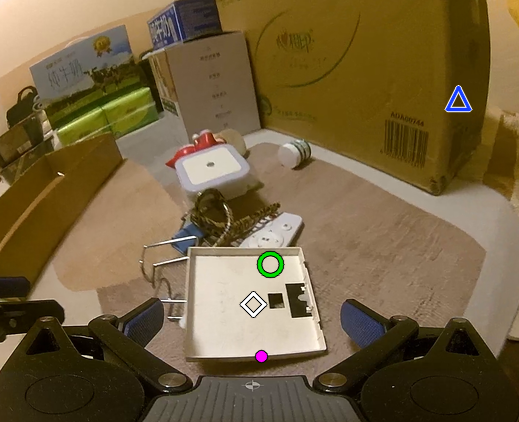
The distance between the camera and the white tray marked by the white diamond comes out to 0.177 m.
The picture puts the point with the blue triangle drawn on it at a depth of 0.206 m.
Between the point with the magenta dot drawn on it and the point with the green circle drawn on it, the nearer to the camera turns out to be the point with the magenta dot drawn on it.
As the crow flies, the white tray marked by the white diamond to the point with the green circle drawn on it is 0.038 m.
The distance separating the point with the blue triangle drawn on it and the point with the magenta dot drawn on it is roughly 0.293 m.
